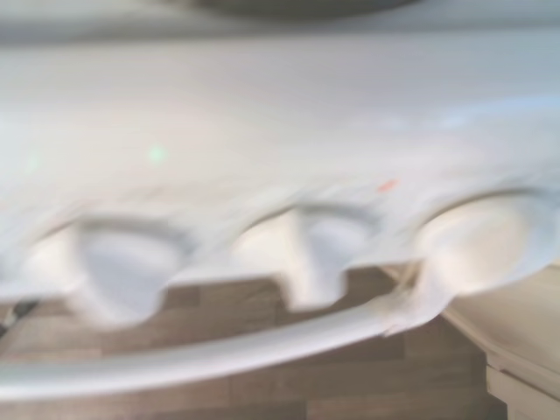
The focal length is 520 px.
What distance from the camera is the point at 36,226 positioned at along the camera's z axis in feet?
0.534

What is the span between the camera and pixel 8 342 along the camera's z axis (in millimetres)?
998

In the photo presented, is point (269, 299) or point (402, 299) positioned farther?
point (269, 299)

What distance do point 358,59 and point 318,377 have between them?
1.007 m

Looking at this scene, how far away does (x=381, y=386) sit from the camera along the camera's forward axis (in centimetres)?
108.5

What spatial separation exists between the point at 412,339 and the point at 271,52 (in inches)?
41.12

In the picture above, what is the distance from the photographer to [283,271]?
0.604ft

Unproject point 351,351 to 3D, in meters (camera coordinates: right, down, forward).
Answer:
(0.131, 0.283, 1.077)

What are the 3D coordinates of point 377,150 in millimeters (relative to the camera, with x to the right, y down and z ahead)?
(25, -18, 148)

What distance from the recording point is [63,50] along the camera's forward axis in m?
0.125

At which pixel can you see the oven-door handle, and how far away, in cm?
(219, 353), 27.7 cm

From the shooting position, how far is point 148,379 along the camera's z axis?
0.270 m

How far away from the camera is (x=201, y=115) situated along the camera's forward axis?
131mm

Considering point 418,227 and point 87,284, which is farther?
point 418,227

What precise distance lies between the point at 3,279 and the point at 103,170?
9.0 cm

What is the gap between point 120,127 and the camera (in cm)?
12.9

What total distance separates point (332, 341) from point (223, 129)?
0.589 feet

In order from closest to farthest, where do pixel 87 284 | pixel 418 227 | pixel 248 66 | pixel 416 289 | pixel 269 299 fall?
1. pixel 248 66
2. pixel 87 284
3. pixel 418 227
4. pixel 416 289
5. pixel 269 299
